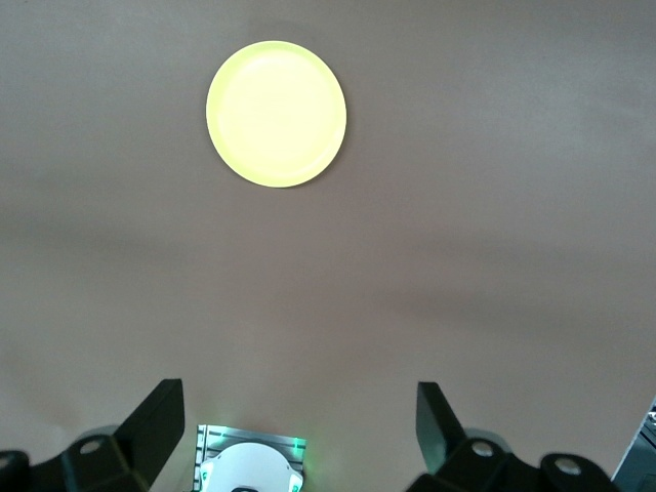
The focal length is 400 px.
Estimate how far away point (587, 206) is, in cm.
57.7
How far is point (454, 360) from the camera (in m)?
0.656
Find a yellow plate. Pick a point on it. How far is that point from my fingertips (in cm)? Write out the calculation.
Where the fingertips would meet: pixel (304, 392), depth ≈ 16.4 cm
Yellow plate: pixel (277, 107), depth ≈ 53.3 cm
Forward = object depth - fingertip depth = 53.3 - 16.4 = 36.9 cm
Right of the fingertips ≈ -6.1 cm
Down from the fingertips ≈ -24.9 cm
Total distance = √(forward² + right² + down²) = √(36.9² + (-6.1)² + (-24.9)²) = 44.9 cm
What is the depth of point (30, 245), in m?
0.600
